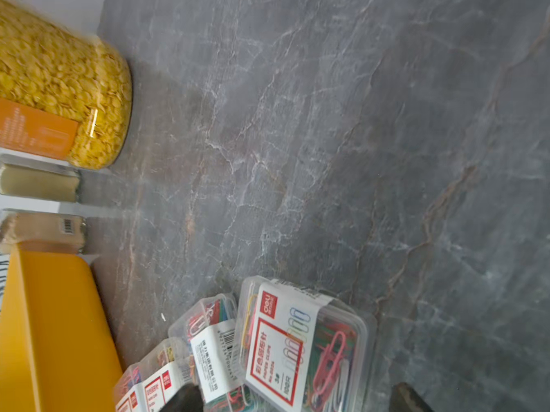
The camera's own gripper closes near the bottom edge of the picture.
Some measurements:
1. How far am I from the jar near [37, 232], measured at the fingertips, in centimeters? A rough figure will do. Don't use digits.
Forty-one centimetres
